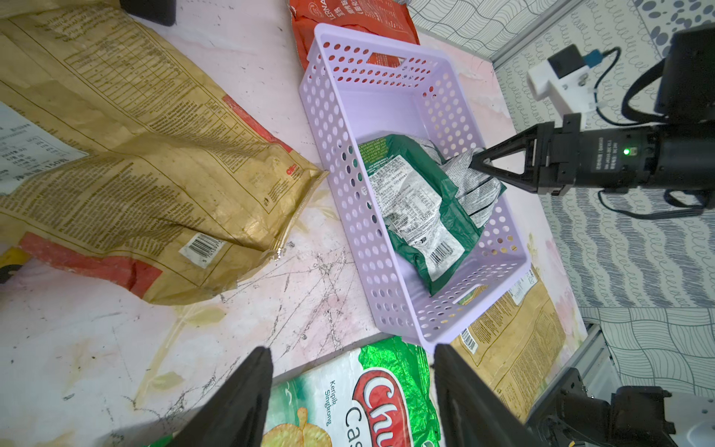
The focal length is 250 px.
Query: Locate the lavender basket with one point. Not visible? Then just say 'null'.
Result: (332, 116)
